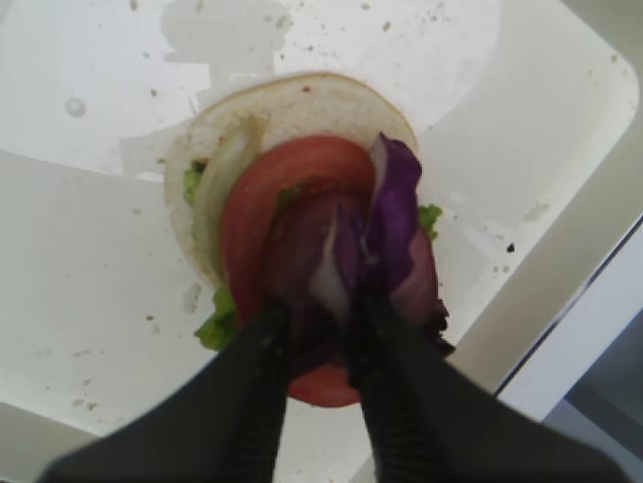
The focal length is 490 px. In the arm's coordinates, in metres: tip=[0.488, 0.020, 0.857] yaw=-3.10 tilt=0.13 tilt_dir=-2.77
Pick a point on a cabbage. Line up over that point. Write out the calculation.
Cabbage: pixel (387, 215)
Going straight down, the gripper lands at: (326, 332)
Offset right in the picture ≈ 0.017 m
Offset up in the picture ≈ 0.025 m
Picture right, in the arm's axes = (cos(yaw), sin(yaw)) = (cos(-3.10), sin(-3.10)) = (-0.999, -0.042)
Picture up, in the arm's axes = (-sin(yaw), cos(yaw)) = (0.042, -0.999)
Move = offset right · picture right + offset up · picture up = 0.017 · (-0.999, -0.042) + 0.025 · (0.042, -0.999) = (-0.016, -0.026) m
New position = tip + move = (0.488, 0.020) + (-0.016, -0.026) = (0.472, -0.006) m
Length of the move = √((-0.016)² + (-0.026)²) = 0.031 m
Lined up to begin with (within 0.02 m)? 0.031 ≥ 0.02, so no
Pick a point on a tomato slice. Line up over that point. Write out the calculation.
Tomato slice: pixel (272, 201)
Going straight down, the gripper lands at: (326, 332)
Offset right in the picture ≈ -0.012 m
Offset up in the picture ≈ 0.023 m
Picture right, in the arm's axes = (cos(yaw), sin(yaw)) = (cos(-3.10), sin(-3.10)) = (-0.999, -0.042)
Picture up, in the arm's axes = (-sin(yaw), cos(yaw)) = (0.042, -0.999)
Move = offset right · picture right + offset up · picture up = -0.012 · (-0.999, -0.042) + 0.023 · (0.042, -0.999) = (0.013, -0.022) m
New position = tip + move = (0.488, 0.020) + (0.013, -0.022) = (0.501, -0.002) m
Length of the move = √(0.013² + (-0.022)²) = 0.026 m
Lined up to begin with (within 0.02 m)? 0.026 ≥ 0.02, so no
